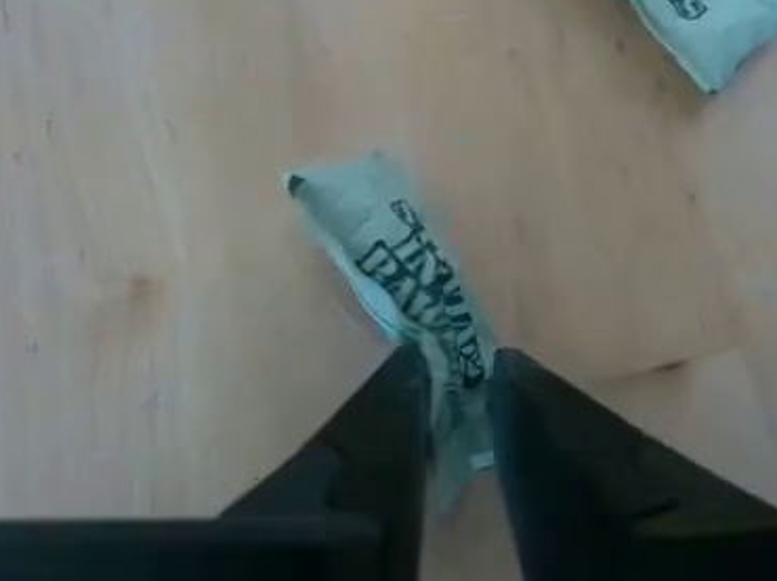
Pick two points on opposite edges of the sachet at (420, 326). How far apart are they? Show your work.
True span ≈ 5.2 cm
Opposite edges: (342, 161), (487, 466)
Apparent span = √((487 - 342)² + (466 - 161)²) = 338 px
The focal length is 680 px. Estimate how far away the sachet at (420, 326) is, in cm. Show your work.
Depth = focal length · true span / apparent span = 680 · 5.2 / 338 = 10.5 cm
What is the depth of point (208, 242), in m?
0.118
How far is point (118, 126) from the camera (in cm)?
12.4
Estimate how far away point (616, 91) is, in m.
0.127
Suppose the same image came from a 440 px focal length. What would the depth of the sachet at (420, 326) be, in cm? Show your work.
Depth = focal length · true span / apparent span = 440 · 5.2 / 338 = 6.8 cm
